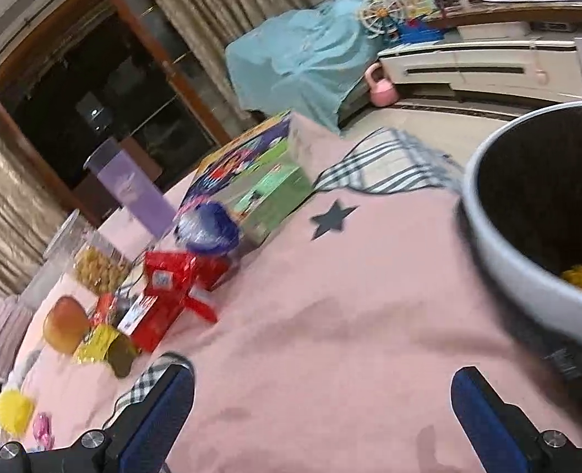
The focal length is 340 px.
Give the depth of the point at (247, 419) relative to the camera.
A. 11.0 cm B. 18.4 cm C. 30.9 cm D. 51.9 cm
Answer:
B.
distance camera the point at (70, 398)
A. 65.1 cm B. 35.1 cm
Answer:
B.
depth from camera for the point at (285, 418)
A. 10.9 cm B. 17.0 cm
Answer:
B.
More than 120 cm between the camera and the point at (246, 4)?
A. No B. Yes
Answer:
B.
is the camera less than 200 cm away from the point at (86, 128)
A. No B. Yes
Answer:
A.
